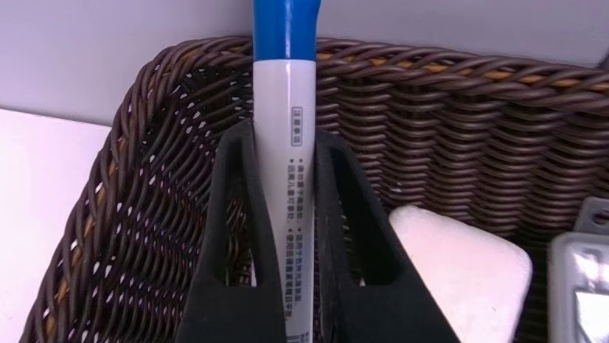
Question: In terms of distance from the camera, does point x=584, y=216 exceed the white marker located at x=286, y=101? Write 1 for yes and 0 for no.
Answer: 1

Question: Find the distance between point x=438, y=215 and the camera. In inches, please. Leave out the unit.
Answer: 8.7

Question: Does point x=22, y=164 sit beyond the 28in mark from the camera? Write 1 for yes and 0 for no.
Answer: 0

Question: For point x=575, y=130 and point x=520, y=264, which is farther from the camera?
Answer: point x=520, y=264

Question: Order point x=122, y=316 and point x=267, y=293 by distance to the camera: which is closest?
Answer: point x=267, y=293

Question: distance the white marker located at x=286, y=101 and point x=575, y=130
In inches, please. Leave out the unit.
Answer: 4.4

